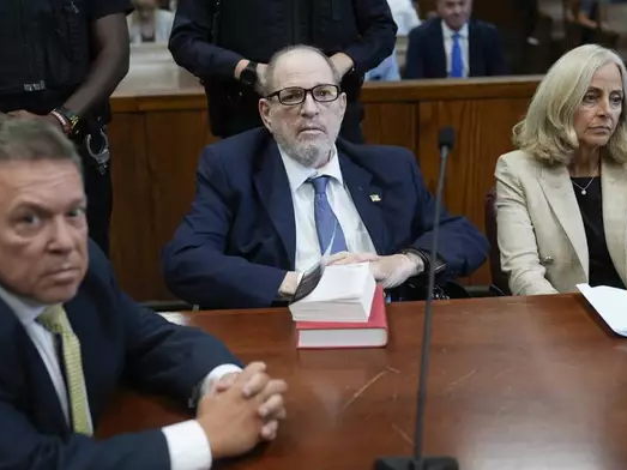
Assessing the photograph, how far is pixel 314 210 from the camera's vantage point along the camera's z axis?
8.38ft

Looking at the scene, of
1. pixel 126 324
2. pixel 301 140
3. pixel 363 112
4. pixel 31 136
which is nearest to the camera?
pixel 31 136

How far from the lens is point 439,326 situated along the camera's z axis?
6.26 ft

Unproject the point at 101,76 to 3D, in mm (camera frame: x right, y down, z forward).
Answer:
(-579, -433, 2680)

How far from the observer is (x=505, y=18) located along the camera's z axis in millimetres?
8189

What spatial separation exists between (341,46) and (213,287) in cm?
109

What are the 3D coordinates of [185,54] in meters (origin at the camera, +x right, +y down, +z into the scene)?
(-0.40, -0.56, 3.06)

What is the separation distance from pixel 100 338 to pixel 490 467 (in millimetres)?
639

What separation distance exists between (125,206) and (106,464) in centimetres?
269

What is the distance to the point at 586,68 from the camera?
8.73 ft

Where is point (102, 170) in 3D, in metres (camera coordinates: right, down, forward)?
(-0.61, -0.18, 2.83)

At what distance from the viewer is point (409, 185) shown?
2.59 meters

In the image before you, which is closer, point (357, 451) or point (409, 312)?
point (357, 451)

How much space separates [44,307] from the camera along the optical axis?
4.72 feet

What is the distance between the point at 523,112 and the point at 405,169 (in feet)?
4.81

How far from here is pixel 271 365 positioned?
5.73 ft

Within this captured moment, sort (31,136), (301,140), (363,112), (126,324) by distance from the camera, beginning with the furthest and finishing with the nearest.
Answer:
(363,112)
(301,140)
(126,324)
(31,136)

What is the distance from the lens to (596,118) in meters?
2.66

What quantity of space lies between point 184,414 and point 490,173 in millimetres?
2562

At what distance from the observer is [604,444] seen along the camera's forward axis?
143cm

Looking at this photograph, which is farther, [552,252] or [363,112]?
[363,112]

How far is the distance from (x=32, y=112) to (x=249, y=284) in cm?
86
